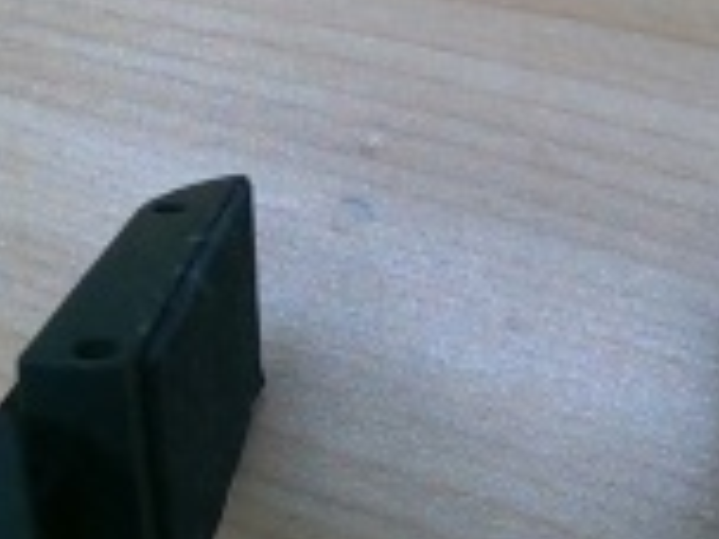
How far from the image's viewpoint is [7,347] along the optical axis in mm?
119

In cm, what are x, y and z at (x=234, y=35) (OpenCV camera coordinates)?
(-1.6, -3.1, 13.5)

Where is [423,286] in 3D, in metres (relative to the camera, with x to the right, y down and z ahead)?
(0.008, 0.002, 0.119)

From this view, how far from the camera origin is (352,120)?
0.421 feet

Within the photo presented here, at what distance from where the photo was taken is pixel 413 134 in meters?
0.127

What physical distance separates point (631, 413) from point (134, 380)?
0.203ft

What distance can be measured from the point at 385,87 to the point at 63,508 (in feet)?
0.246

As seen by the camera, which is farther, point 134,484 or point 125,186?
point 125,186

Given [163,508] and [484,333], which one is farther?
[484,333]

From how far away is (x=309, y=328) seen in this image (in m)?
0.118

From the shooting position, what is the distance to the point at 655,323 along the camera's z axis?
11.5 cm

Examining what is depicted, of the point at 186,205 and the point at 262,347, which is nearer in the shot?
the point at 186,205

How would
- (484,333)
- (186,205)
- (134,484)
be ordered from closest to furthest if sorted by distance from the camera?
(134,484) < (186,205) < (484,333)

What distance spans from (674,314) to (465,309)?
0.024m

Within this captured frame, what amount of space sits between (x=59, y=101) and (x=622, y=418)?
79 mm

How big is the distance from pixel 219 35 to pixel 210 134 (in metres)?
0.015

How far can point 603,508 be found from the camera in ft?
0.352

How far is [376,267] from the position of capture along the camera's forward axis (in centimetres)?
12.0

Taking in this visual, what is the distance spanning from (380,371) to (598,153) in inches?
1.51

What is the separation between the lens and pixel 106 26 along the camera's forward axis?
137 mm

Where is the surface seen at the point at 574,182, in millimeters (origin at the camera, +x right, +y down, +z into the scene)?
(26, -11, 123)

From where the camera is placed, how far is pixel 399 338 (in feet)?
0.382

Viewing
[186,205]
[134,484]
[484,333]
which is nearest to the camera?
[134,484]
